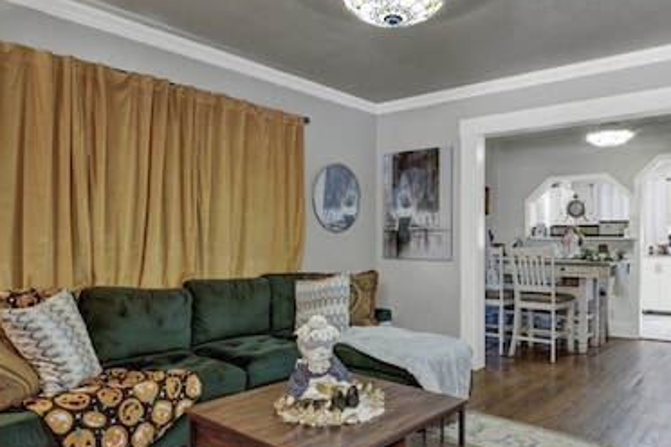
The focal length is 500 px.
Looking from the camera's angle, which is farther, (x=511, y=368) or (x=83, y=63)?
(x=511, y=368)

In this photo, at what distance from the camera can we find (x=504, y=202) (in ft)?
22.7

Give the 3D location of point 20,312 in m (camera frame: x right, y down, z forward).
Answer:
(-1.42, 0.42, 2.47)

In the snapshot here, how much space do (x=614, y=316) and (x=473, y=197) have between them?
9.64 ft

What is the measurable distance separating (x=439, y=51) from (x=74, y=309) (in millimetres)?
2798

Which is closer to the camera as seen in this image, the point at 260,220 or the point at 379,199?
the point at 260,220

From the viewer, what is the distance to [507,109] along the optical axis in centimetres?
409

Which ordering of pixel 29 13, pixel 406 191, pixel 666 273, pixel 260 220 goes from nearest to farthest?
1. pixel 29 13
2. pixel 260 220
3. pixel 406 191
4. pixel 666 273

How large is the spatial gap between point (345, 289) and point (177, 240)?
1.21 m

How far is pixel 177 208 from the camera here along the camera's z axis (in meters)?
3.53

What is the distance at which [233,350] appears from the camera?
3.10 metres

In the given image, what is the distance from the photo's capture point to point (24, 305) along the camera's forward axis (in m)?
2.71

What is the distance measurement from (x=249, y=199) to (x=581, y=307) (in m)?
3.40

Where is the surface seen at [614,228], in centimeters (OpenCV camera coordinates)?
(380, 6, 634)

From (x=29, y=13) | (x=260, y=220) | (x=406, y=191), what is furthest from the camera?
(x=406, y=191)

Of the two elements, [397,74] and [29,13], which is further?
[397,74]

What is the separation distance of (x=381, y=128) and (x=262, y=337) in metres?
2.57

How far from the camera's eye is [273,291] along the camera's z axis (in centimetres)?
381

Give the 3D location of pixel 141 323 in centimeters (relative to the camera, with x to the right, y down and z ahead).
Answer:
(-110, 59, 303)

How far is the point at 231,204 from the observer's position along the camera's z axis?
3.86 metres

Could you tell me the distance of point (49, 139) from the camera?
300 centimetres

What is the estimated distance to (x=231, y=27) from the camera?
11.2 ft

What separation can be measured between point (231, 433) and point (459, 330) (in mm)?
2917
